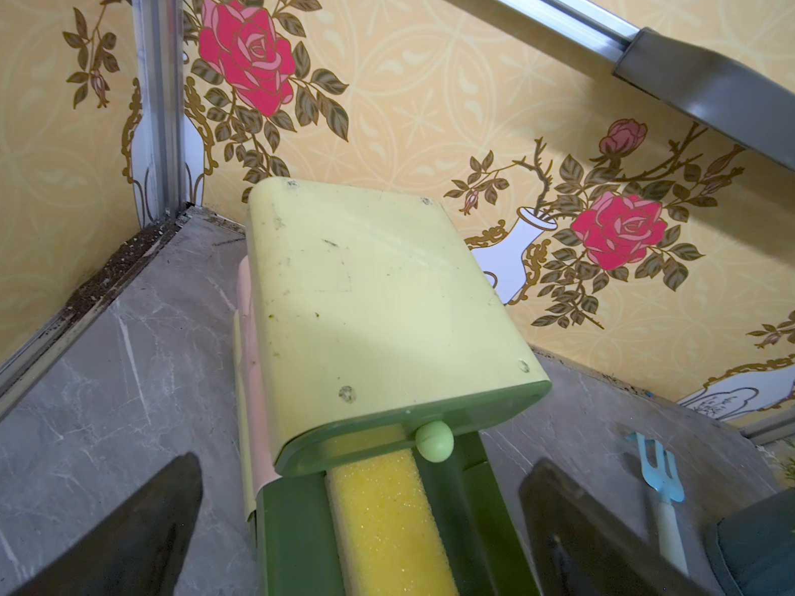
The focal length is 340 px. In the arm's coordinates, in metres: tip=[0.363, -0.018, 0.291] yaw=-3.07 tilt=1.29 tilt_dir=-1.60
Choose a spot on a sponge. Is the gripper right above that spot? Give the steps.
Sponge: at (388, 526)
Where the gripper would land: below the image
Gap right in the image ≈ 0.086 m
Gap up in the image ≈ 0.030 m
Image right, in the arm's axes = (cos(yaw), sin(yaw)) = (cos(-3.07), sin(-3.07)) = (-0.997, -0.072)
Image up, in the arm's axes = (-sin(yaw), cos(yaw)) = (0.072, -0.997)
Move = gap right × image right + gap up × image up = 0.086 × (-0.997, -0.072) + 0.030 × (0.072, -0.997) = (-0.084, -0.036) m
Goal = tip + move = (0.363, -0.018) + (-0.084, -0.036) = (0.279, -0.054) m
Distance to move = √((-0.084)² + (-0.036)²) = 0.091 m
Lined up (within 0.02 m)? 0.091 ≥ 0.02, so no
